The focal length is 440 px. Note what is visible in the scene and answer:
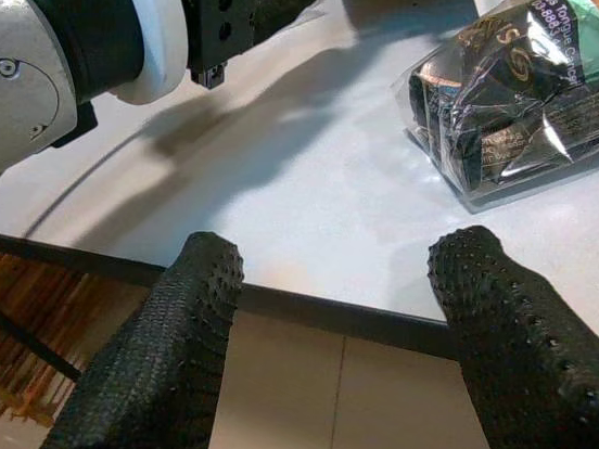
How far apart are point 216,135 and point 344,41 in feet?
0.297

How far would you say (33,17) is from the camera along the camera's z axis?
0.120 meters

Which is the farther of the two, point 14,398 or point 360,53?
point 14,398

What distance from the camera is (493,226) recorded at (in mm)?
133

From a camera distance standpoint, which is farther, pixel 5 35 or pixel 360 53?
pixel 360 53

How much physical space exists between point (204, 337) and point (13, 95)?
0.324 feet

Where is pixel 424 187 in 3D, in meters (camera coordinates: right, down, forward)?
(0.044, -0.013, 0.154)

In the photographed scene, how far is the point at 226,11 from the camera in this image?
15.4cm

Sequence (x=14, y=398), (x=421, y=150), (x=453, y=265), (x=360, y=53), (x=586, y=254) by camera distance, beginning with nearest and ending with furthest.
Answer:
1. (x=453, y=265)
2. (x=586, y=254)
3. (x=421, y=150)
4. (x=360, y=53)
5. (x=14, y=398)

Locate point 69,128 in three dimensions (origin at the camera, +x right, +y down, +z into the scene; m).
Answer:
(-0.075, -0.031, 0.143)

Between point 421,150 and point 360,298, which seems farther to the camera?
point 421,150

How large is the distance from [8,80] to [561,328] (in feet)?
0.470

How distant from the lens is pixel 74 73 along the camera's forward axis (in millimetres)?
135

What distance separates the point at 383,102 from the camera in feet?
0.639

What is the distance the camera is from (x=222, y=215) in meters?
0.182

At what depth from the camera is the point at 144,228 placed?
19.5 cm

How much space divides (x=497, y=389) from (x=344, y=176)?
0.111 m

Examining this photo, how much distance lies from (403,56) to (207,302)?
7.14 inches

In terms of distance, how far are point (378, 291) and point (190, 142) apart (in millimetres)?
141

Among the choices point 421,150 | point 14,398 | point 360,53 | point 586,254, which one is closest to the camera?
point 586,254

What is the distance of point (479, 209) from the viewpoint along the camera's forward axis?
14.0cm

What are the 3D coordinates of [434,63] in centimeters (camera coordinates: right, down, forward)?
(4.3, -5.1, 13.7)

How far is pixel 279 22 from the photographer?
0.626 feet
